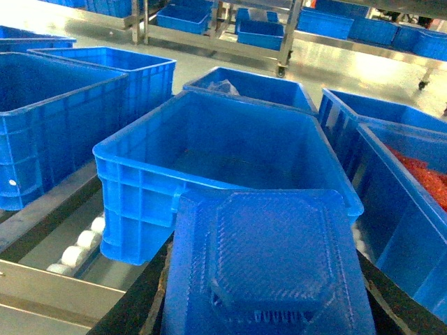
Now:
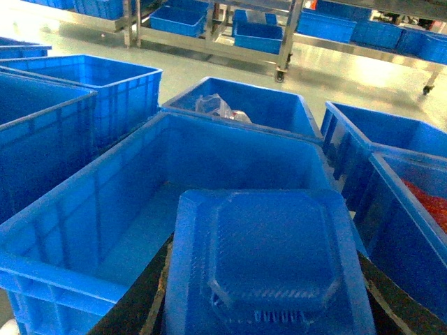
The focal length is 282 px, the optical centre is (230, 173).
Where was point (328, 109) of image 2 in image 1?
[324, 95]
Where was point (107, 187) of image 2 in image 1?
[151, 137]
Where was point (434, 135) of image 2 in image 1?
[418, 116]
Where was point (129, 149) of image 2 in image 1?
[165, 112]
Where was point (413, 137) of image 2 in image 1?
[401, 120]
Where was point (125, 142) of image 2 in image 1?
[162, 106]
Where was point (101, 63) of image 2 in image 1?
[121, 54]
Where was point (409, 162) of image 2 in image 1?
[389, 130]
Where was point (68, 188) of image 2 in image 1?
[132, 128]
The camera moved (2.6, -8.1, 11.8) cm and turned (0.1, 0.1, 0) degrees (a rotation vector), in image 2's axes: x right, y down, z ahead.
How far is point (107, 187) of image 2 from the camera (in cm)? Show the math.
In image 1: (151, 137)
Lens distortion: small
With the camera's turn undone = (151, 137) rotated by (-0.1, -0.1, 0) degrees = (150, 137)
Disparity in y = 137 − 187 = -50 px
Pixels from centre = 137 − 173 = -36 px
Depth = (focal length × move down − pixels from centre × move ahead) / disparity = (282 × (-8.1) − (-36) × 11.8) / (-50) = (-2284.2 − (-424.8)) / (-50) = -1859.4 / (-50) = 37.2 cm
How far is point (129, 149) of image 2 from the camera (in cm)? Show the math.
In image 1: (165, 112)
Lens distortion: small
With the camera's turn undone = (165, 112) rotated by (-0.1, -0.1, 0) degrees = (165, 112)
Disparity in y = 112 − 149 = -37 px
Pixels from centre = 112 − 173 = -61 px
Depth = (focal length × move down − pixels from centre × move ahead) / disparity = (282 × (-8.1) − (-61) × 11.8) / (-37) = (-2284.2 − (-719.8)) / (-37) = -1564.4 / (-37) = 42.3 cm
